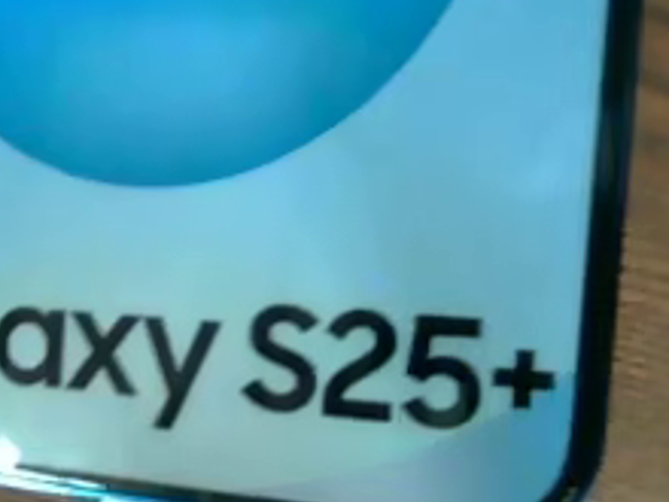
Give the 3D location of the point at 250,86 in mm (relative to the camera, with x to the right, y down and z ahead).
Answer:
(-7, -13, 82)

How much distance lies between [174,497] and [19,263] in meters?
0.02

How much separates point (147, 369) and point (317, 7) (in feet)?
0.11

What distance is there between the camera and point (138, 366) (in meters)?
0.08

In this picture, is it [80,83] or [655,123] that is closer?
[80,83]

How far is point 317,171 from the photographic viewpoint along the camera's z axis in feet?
0.27

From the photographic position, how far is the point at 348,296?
0.261 feet

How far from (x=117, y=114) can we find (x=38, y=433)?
0.03 meters

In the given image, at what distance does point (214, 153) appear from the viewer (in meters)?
0.08

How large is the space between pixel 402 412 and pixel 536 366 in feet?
0.03

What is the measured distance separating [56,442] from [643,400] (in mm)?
124

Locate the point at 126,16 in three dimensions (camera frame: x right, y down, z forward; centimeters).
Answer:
(-1.8, -2.0, 8.3)

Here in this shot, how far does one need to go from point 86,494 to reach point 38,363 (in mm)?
12

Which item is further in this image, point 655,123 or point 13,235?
point 655,123

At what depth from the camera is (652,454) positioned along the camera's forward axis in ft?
0.59

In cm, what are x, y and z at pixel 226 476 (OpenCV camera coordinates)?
(-0.9, 1.8, 8.0)

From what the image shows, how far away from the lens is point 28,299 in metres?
0.08

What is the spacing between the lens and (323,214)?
3.17 inches

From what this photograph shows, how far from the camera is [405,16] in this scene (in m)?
0.08

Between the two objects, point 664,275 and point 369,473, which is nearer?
point 369,473

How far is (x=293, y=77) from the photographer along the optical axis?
0.267 feet
